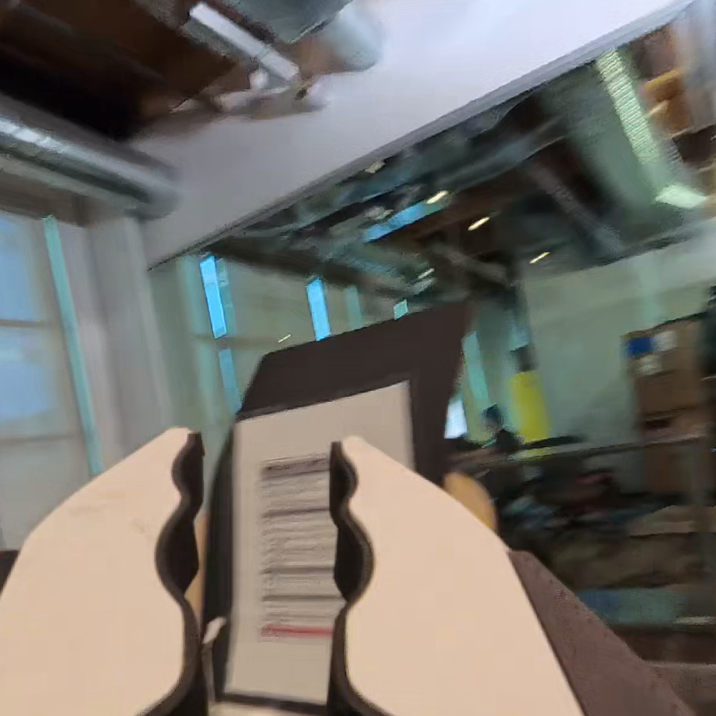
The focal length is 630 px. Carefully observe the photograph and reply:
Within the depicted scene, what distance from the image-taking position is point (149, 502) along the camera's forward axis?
0.10m

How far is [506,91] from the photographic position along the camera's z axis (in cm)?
291.5

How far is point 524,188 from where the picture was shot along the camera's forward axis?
5.47 m

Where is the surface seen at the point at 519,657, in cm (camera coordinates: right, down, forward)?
(1.9, 3.7, 7.5)

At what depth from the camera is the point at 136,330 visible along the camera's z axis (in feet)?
12.23

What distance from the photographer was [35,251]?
3672 millimetres

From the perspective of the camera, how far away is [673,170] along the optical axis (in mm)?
5673

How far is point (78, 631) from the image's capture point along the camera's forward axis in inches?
2.79

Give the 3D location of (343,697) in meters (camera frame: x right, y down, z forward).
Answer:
(-0.002, 0.039, 0.066)

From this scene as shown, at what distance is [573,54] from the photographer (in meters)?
2.78

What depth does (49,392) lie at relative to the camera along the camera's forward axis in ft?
11.42

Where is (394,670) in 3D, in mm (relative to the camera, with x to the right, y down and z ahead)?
(4, 37, 71)
